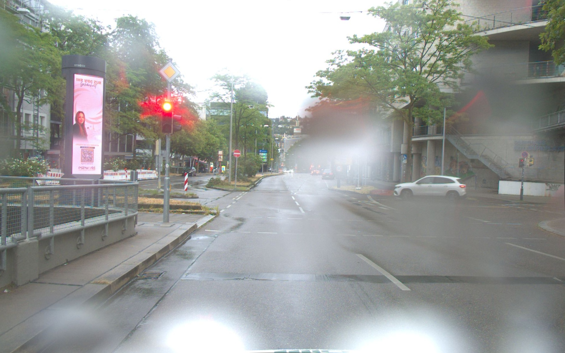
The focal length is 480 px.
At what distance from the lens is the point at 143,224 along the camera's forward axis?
11.7 m

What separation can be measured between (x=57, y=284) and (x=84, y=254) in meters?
1.77

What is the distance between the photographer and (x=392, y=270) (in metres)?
7.67

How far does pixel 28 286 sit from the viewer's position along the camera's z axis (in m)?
5.73

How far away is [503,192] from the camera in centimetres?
3791

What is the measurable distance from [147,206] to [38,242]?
11045 mm

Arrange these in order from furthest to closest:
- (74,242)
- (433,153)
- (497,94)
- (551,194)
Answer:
(433,153)
(497,94)
(551,194)
(74,242)

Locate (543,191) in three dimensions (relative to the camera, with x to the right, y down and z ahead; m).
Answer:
(19.55, 1.27, 36.19)

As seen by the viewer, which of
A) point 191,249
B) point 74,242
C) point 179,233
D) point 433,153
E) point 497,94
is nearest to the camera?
point 74,242

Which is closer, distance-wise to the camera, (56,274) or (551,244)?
(56,274)

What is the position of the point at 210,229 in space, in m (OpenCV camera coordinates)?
(-1.98, 1.40, 12.35)

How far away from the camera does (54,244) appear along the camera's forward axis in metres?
6.41

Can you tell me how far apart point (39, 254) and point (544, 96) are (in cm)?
4621

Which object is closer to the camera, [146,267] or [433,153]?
[146,267]

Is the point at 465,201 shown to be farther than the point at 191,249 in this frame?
Yes

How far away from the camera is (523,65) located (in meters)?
41.7

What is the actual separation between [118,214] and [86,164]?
8.54 m

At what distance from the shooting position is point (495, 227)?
14.6 meters

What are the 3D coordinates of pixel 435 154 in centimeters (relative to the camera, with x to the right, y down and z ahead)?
(1441, -179, 4622)

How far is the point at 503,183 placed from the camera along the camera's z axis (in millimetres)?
37929

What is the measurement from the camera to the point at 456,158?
146ft

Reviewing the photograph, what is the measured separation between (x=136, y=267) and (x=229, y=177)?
37.7 m

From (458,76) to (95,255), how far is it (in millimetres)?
35154
